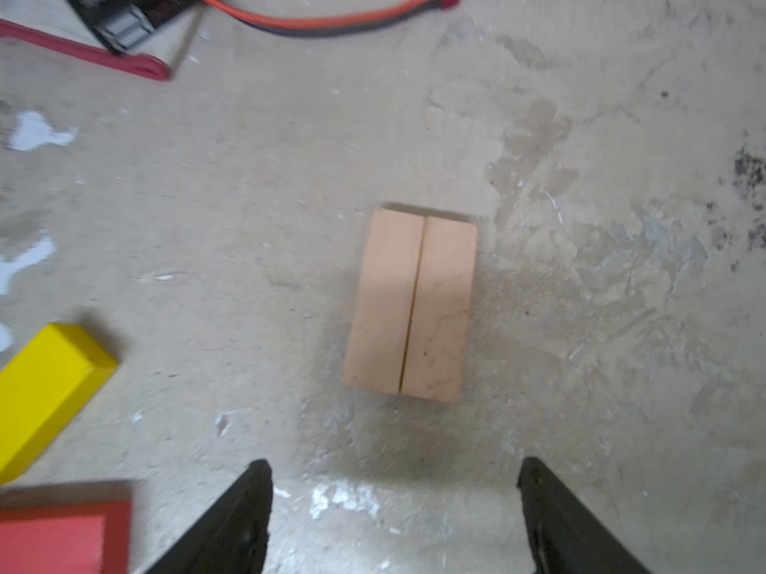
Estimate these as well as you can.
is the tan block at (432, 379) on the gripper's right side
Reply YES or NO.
YES
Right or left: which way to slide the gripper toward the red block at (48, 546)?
For the red block at (48, 546), it's left.
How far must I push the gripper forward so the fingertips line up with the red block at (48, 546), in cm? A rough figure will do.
I'd say 1 cm.
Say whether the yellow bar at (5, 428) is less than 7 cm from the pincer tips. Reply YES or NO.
NO
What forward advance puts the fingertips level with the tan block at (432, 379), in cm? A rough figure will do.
Approximately 5 cm.
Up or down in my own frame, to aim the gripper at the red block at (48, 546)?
Move down.
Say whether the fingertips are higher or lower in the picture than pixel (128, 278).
In the picture, the fingertips appear lower than pixel (128, 278).
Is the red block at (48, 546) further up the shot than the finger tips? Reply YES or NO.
NO.
